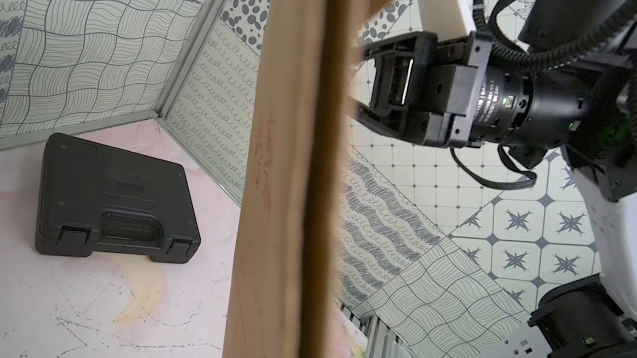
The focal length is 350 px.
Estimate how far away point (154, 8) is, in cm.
66.1
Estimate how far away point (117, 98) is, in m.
0.755
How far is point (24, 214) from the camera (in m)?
0.505
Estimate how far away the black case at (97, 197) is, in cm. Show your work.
True size ~ 22.7 cm
Edges: (40, 192), (192, 207)
Size in the image = sqrt((192 - 40)**2 + (207 - 192)**2) = 153 px
Depth = focal length * true size / size in the image = 350 * 22.7 / 153 = 51.9 cm
